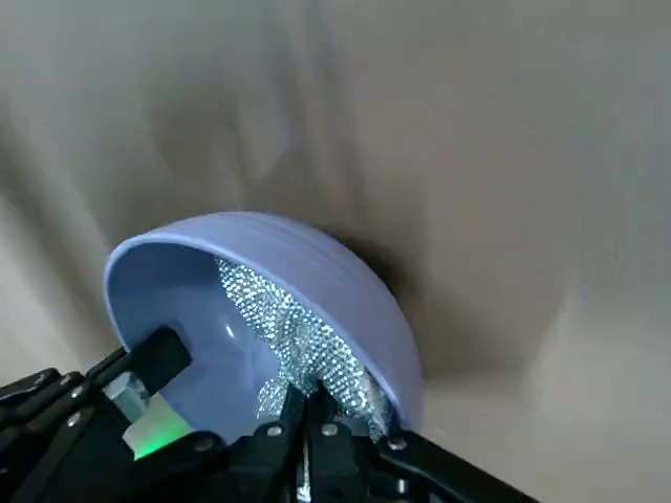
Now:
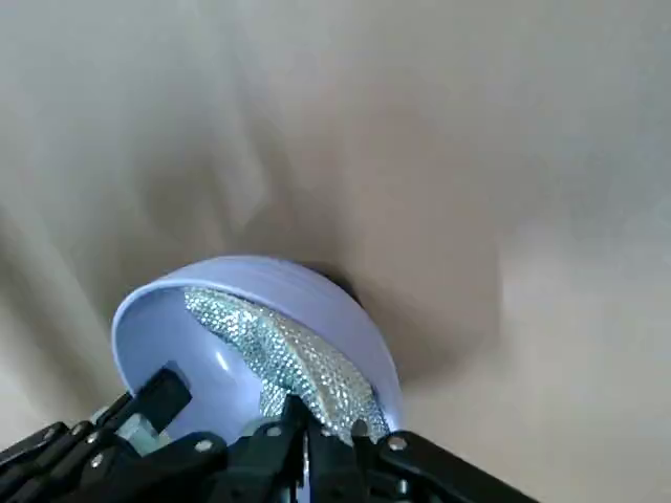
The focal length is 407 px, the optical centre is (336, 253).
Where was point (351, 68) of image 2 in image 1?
out of view
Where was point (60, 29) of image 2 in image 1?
out of view
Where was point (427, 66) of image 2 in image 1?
out of view
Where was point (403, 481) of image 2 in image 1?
on the gripper
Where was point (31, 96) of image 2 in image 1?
out of view
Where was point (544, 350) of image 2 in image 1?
[616, 346]
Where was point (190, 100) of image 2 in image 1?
out of view
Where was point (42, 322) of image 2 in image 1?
[61, 252]
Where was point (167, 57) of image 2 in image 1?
out of view
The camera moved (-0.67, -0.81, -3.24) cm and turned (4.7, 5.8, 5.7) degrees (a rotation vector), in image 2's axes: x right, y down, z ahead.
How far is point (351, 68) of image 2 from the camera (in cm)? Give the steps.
Same point in image 1: out of view, so can't triangulate
Depth by eye ≈ 14.0 cm
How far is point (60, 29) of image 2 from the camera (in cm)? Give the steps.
Same point in image 1: out of view, so can't triangulate
Depth by eye ≈ 17.1 cm
